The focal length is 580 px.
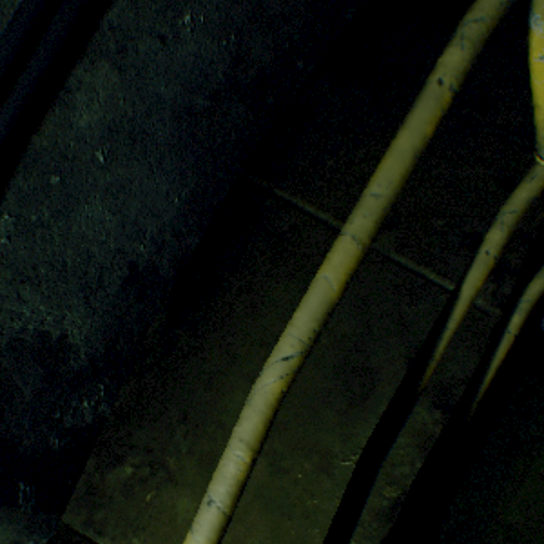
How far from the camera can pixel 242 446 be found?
0.75 meters

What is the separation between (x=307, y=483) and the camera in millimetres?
1944

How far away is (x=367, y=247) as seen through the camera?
0.83 meters

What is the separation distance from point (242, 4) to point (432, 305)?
134 centimetres

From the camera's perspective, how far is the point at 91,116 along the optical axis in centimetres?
206

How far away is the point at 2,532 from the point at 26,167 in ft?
4.59

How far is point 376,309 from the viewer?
2141mm

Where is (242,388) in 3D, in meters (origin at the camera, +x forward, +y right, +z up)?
(2.22, -0.12, -0.47)

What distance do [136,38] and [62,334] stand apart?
108 cm

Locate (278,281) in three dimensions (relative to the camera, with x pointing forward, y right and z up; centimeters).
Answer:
(238, 2, -6)

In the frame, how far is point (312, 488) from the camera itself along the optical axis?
1926mm

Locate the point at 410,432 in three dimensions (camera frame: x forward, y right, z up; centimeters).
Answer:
(189, 45, -54)

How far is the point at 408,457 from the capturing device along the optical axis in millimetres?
1848

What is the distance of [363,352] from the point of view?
2.08 meters

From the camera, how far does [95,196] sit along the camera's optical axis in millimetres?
2158
